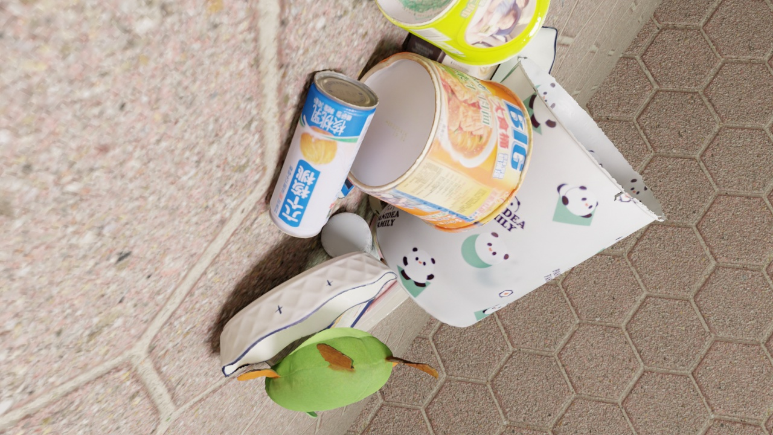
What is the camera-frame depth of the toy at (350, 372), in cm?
66.0
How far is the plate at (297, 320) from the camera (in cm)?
59.4
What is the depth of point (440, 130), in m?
0.44
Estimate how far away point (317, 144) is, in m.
0.43
